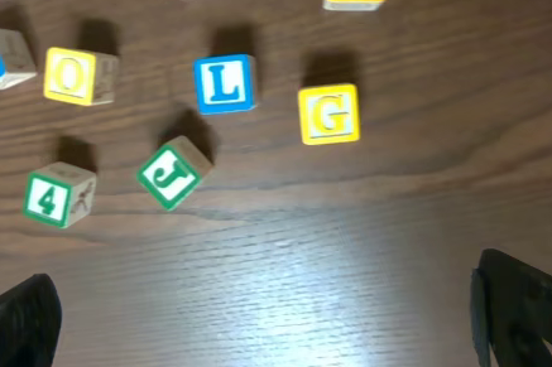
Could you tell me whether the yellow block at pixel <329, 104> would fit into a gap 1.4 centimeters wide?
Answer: no
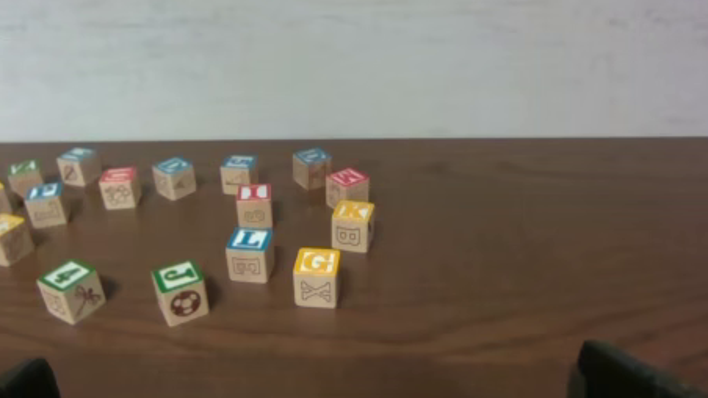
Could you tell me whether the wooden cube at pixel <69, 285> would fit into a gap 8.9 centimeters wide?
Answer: yes
